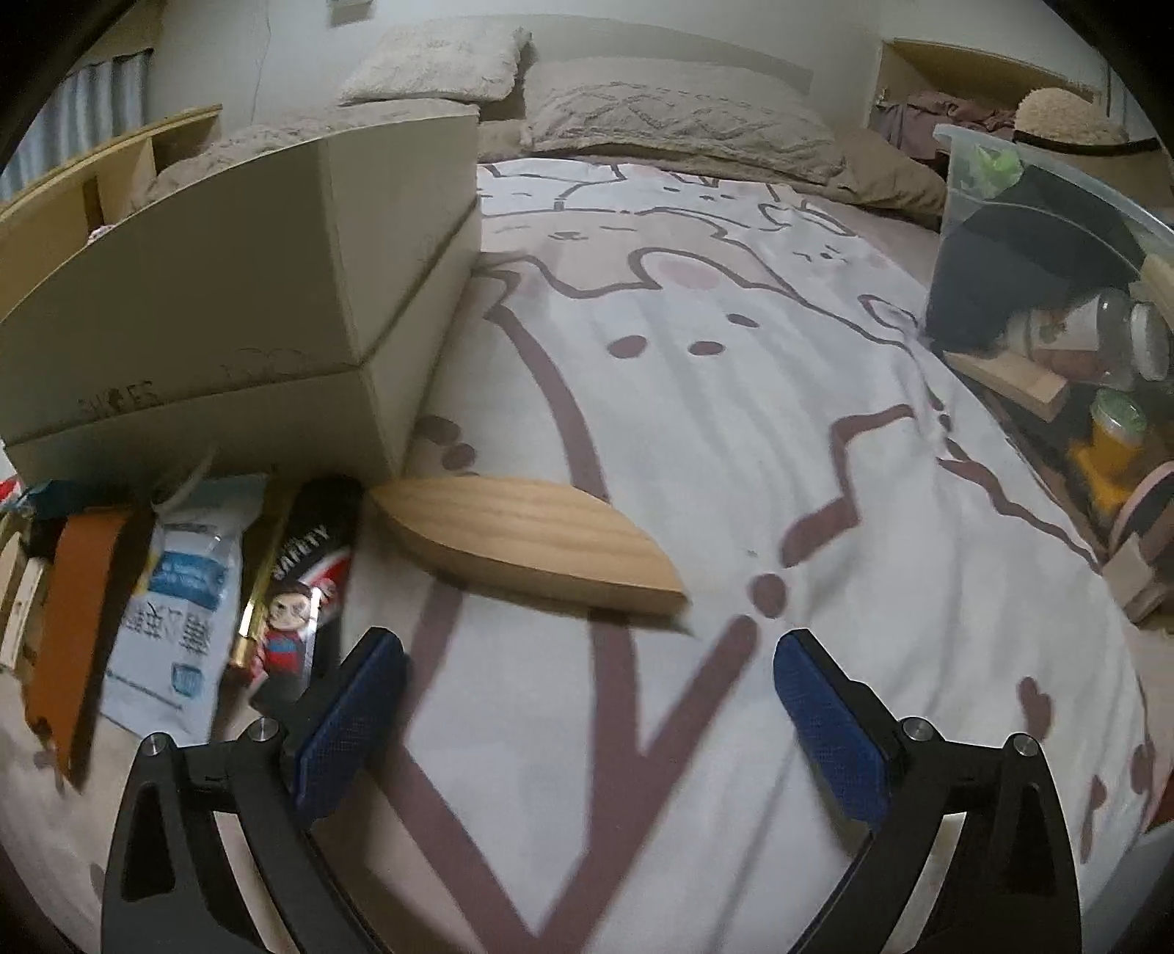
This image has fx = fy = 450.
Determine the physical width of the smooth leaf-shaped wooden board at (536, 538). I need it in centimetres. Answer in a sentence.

The smooth leaf-shaped wooden board at (536, 538) has a width of 3.4 cm.

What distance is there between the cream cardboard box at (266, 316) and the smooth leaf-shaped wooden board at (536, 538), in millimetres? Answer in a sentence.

A string stretched from the cream cardboard box at (266, 316) to the smooth leaf-shaped wooden board at (536, 538) would measure 101 mm.

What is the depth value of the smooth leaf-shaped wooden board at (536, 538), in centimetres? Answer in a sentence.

The distance from the camera to the smooth leaf-shaped wooden board at (536, 538) is 12.1 cm.

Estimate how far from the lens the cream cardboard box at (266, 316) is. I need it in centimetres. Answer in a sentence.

The cream cardboard box at (266, 316) sits 9.4 cm from the camera.

